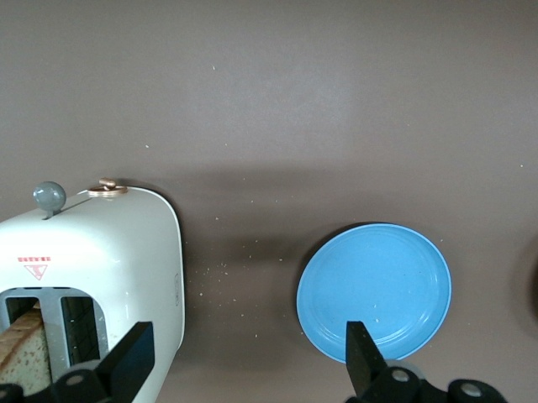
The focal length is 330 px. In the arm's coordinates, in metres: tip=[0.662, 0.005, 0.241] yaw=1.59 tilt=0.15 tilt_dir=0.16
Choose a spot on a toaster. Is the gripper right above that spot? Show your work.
Toaster: pixel (92, 277)
Spot straight below the gripper: (259, 207)
Gap right in the image ≈ -0.125 m
Gap up in the image ≈ -0.012 m
Image right, in the arm's axes = (cos(yaw), sin(yaw)) = (cos(1.59), sin(1.59)) = (-0.019, 1.000)
Image up, in the arm's axes = (-sin(yaw), cos(yaw)) = (-1.000, -0.019)
Move = gap right × image right + gap up × image up = -0.125 × (-0.019, 1.000) + (-0.012) × (-1.000, -0.019) = (0.014, -0.125) m
Goal = tip + move = (0.662, 0.005) + (0.014, -0.125) = (0.676, -0.120) m
Distance to move = √(0.014² + (-0.125)²) = 0.126 m
Lined up (within 0.02 m)? 0.126 ≥ 0.02, so no
